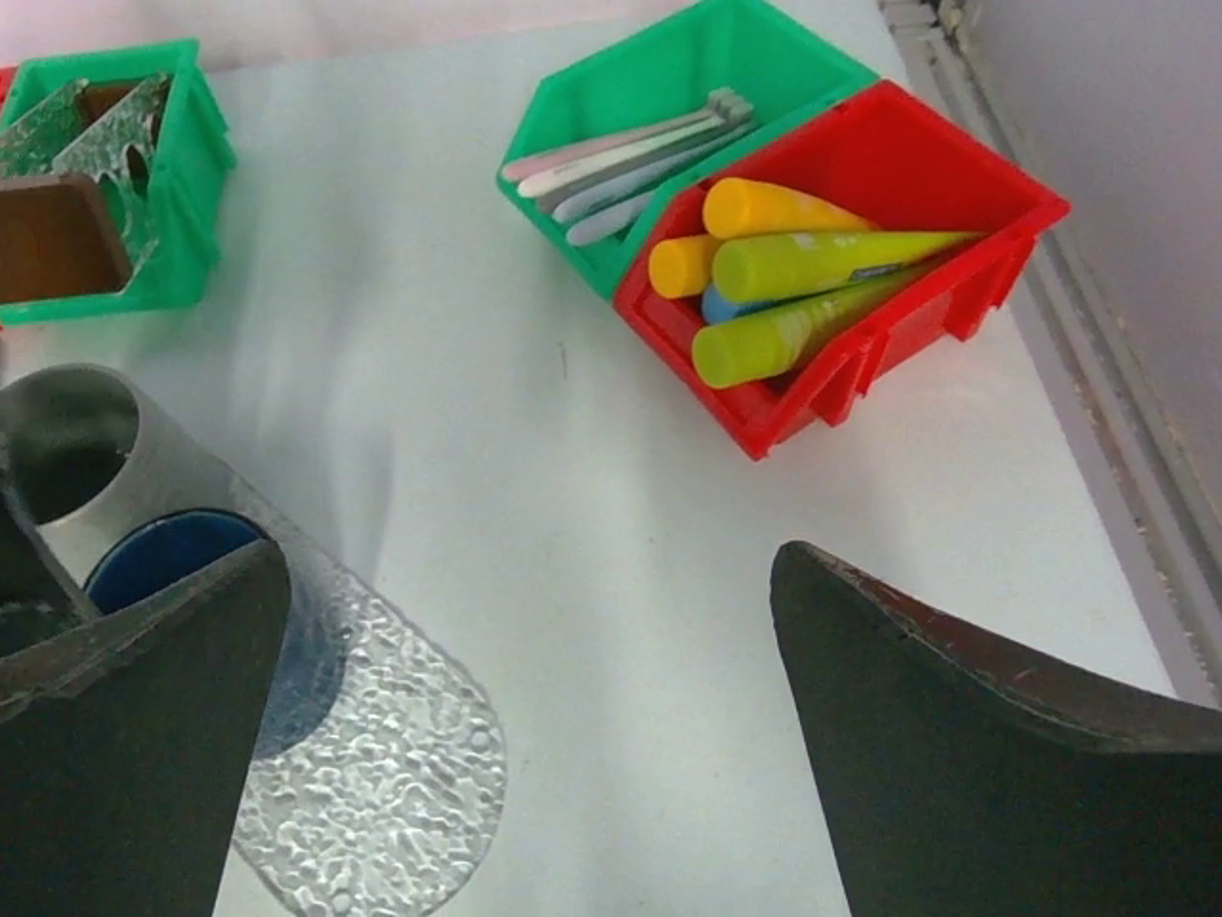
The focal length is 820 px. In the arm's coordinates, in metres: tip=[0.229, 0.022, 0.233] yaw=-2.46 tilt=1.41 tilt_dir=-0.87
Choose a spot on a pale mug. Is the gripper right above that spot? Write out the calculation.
Pale mug: at (63, 440)
Where the gripper would land: (610, 772)
Offset right in the image ~ -0.265 m
Offset up in the image ~ 0.158 m
Image right, in the arm's axes = (cos(yaw), sin(yaw)) = (cos(-2.46), sin(-2.46)) = (-0.777, -0.630)
Image up, in the arm's axes = (-sin(yaw), cos(yaw)) = (0.630, -0.777)
Move = offset right * image right + offset up * image up = -0.265 * (-0.777, -0.630) + 0.158 * (0.630, -0.777) = (0.305, 0.044) m
Goal = tip + move = (0.229, 0.022) + (0.305, 0.044) = (0.534, 0.066) m
Distance to move = sqrt(0.305**2 + 0.044**2) = 0.308 m
Lined up (within 0.02 m)? 0.308 >= 0.02, so no
